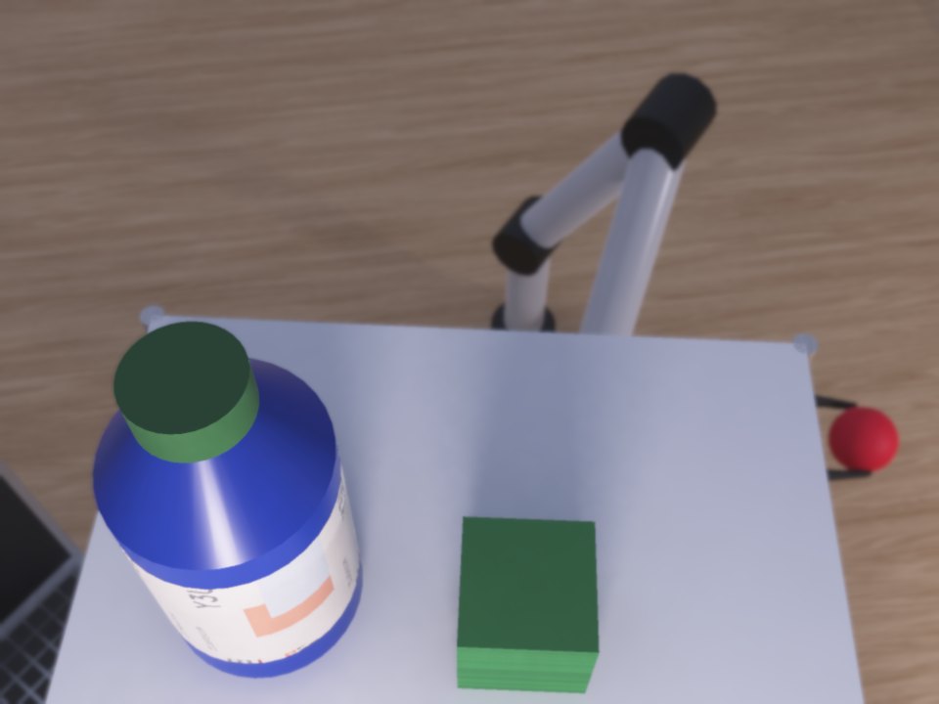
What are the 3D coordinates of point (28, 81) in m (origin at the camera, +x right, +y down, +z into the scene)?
(-0.578, -0.355, 1.351)

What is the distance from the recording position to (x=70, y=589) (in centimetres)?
94.9

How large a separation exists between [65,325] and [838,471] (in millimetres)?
812

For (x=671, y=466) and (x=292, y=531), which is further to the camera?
(x=671, y=466)

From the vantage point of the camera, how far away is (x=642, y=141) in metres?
0.769

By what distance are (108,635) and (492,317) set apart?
0.803 m

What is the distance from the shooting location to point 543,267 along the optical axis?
99.6 centimetres

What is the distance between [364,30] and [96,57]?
360 millimetres

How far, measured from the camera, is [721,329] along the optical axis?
1.135 meters

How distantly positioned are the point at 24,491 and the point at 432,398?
643 mm

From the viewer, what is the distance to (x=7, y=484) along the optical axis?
2.849ft

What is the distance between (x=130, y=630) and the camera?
0.322m

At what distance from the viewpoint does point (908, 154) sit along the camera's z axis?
1286 mm

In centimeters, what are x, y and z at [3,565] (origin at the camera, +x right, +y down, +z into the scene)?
(-40.6, 18.6, 89.8)

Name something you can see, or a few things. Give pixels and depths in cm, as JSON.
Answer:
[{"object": "cube", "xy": [527, 605], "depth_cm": 28.7}, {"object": "ball", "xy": [863, 439], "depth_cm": 89.0}]

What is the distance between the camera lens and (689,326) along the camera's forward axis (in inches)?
44.75

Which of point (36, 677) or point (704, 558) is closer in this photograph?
point (704, 558)

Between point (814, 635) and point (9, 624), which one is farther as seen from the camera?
point (9, 624)
